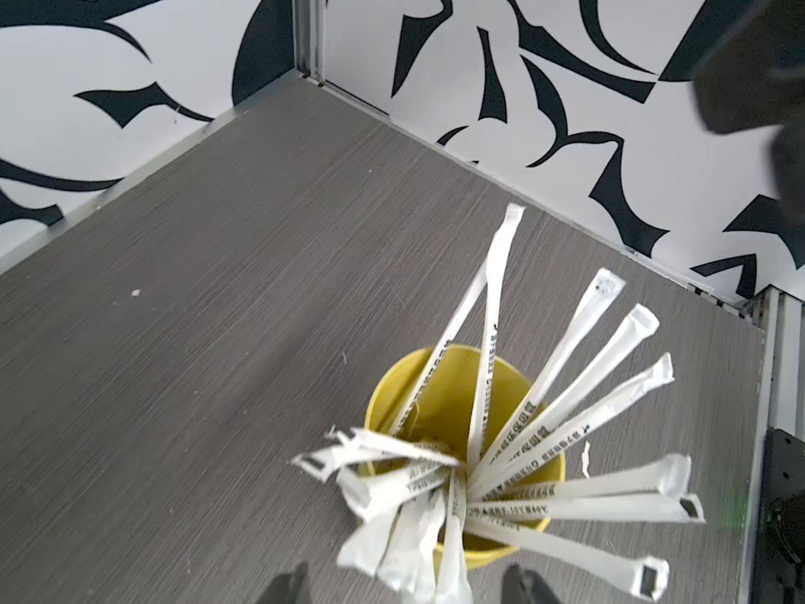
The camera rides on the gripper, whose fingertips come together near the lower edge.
Centering the tool tip on the yellow cup calls for a sideways translation of 1.4 inches to the right.
The yellow cup sits 13.3 inches from the camera.
